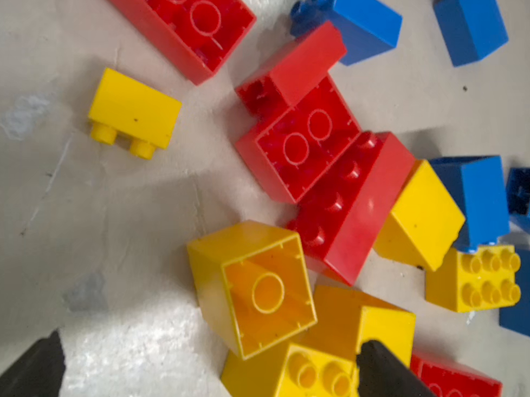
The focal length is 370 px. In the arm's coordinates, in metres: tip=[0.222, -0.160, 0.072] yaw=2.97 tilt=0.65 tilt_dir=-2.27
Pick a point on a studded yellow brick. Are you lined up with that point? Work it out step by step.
Studded yellow brick: pixel (301, 396)
Going straight down, the gripper lands at: (156, 297)
Error right in the image ≈ 0.044 m
Error up in the image ≈ -0.028 m
Image right, in the arm's axes = (cos(yaw), sin(yaw)) = (cos(2.97), sin(2.97)) = (-0.985, 0.171)
Image up, in the arm's axes = (-sin(yaw), cos(yaw)) = (-0.171, -0.985)
Move = error right × image right + error up × image up = 0.044 × (-0.985, 0.171) + (-0.028) × (-0.171, -0.985) = (-0.039, 0.035) m
New position = tip + move = (0.222, -0.160) + (-0.039, 0.035) = (0.183, -0.125) m
Distance to move = √((-0.039)² + 0.035²) = 0.052 m
Lined up (within 0.02 m)? 0.052 ≥ 0.02, so no
